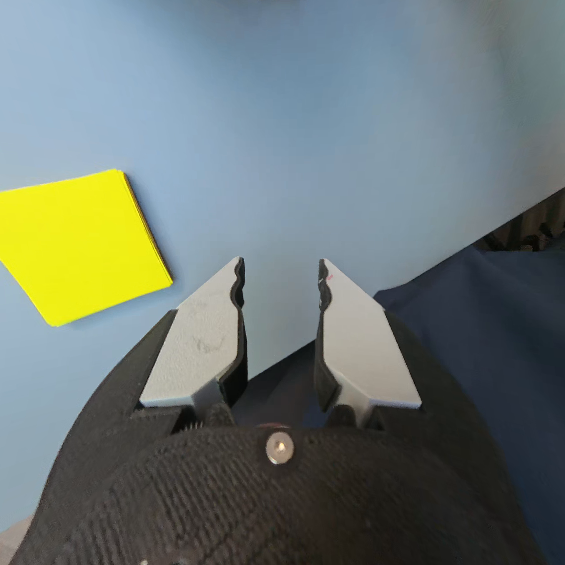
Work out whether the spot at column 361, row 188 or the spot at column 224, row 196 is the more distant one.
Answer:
the spot at column 361, row 188
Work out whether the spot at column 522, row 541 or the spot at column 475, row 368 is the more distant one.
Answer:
the spot at column 475, row 368
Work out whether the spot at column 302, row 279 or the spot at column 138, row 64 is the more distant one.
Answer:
the spot at column 302, row 279
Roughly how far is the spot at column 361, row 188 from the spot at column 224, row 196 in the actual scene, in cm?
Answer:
12.2 centimeters
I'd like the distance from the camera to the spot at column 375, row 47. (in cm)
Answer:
18.6 centimeters
